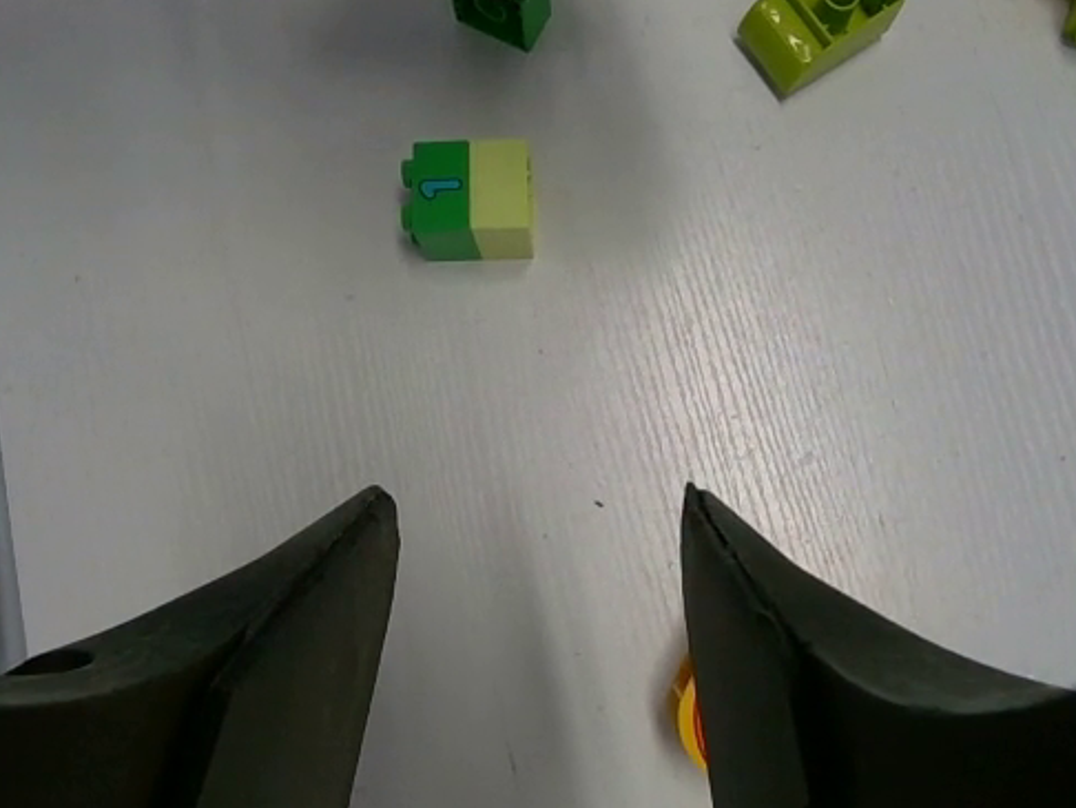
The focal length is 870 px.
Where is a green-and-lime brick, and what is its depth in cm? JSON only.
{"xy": [468, 211], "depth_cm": 28.6}
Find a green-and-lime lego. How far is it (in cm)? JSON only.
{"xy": [835, 3], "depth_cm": 31.8}
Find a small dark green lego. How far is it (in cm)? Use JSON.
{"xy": [512, 23], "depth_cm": 31.4}
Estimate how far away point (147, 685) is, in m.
0.07
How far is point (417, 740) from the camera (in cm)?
29.0
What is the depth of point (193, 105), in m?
0.33
